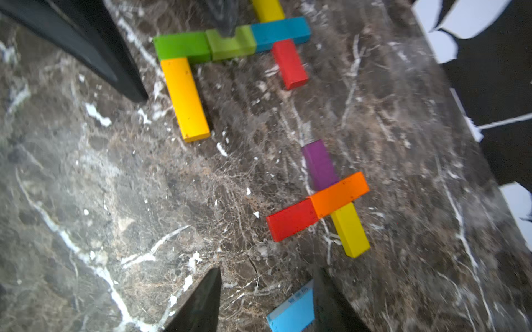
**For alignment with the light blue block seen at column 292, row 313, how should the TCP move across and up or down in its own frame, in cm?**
right 3.1 cm and down 13.8 cm

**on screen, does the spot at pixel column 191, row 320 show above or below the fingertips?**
below

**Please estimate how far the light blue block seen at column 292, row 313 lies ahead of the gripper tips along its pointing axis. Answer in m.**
about 0.058 m

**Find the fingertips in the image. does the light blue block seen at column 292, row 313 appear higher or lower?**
lower

